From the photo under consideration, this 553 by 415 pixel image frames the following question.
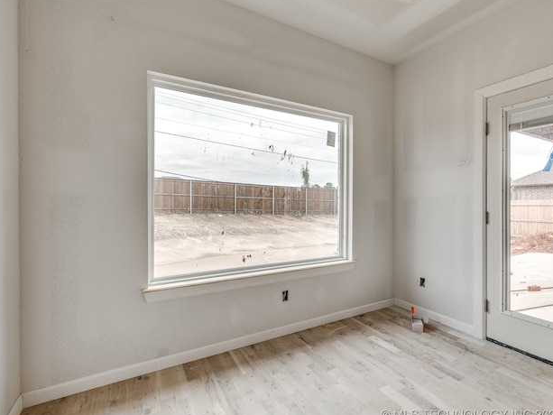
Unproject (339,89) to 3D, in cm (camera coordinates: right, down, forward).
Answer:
(65, -121, 278)

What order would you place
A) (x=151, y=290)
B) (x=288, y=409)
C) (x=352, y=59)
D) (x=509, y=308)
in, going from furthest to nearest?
(x=352, y=59)
(x=509, y=308)
(x=151, y=290)
(x=288, y=409)

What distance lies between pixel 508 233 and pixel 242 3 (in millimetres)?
2895

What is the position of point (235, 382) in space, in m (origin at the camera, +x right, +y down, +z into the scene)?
(-0.28, 1.19, 1.81)

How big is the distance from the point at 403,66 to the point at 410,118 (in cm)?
62

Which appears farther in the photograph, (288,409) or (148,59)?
(148,59)

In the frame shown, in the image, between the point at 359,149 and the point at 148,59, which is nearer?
the point at 148,59

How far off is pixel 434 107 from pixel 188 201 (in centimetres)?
259

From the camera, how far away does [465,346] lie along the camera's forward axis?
2244 millimetres

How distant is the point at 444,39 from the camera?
2649 mm

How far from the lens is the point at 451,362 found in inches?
79.7

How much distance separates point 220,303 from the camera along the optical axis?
2.17 m

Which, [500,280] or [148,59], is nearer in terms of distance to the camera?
[148,59]

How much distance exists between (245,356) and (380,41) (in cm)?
316

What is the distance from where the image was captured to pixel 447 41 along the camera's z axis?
2627 millimetres

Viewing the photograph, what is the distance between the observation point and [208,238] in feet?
7.35

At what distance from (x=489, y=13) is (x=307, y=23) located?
1.53m

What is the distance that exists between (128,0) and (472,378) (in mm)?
3489

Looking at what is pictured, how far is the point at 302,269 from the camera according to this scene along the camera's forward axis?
2540 mm

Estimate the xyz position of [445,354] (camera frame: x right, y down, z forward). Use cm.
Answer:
(135, 117, 214)

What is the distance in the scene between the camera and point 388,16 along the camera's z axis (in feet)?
7.66

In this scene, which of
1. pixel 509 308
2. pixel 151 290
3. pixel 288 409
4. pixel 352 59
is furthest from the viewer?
pixel 352 59

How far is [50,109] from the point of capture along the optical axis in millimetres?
1650
